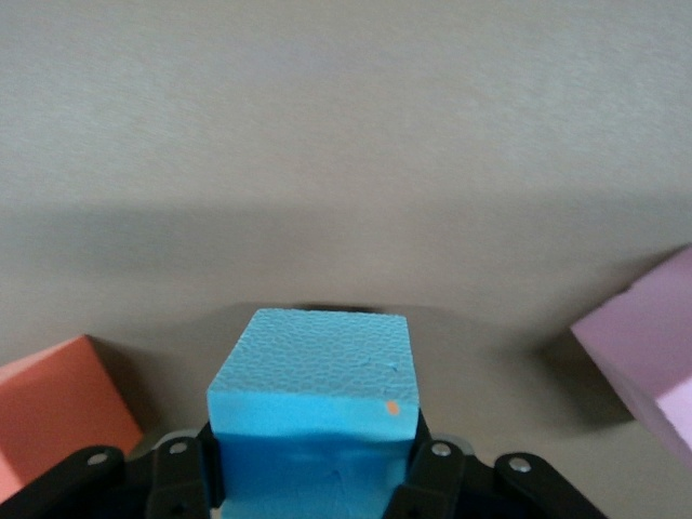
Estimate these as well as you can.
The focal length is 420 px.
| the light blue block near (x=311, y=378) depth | 12.1 cm. |
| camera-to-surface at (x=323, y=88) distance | 16.6 cm. |
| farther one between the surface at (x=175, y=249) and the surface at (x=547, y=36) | The surface at (x=175, y=249). |
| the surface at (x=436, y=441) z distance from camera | 11.9 cm. |
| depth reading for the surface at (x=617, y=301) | 17.6 cm. |
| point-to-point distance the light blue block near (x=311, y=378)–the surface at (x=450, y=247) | 8.8 cm. |
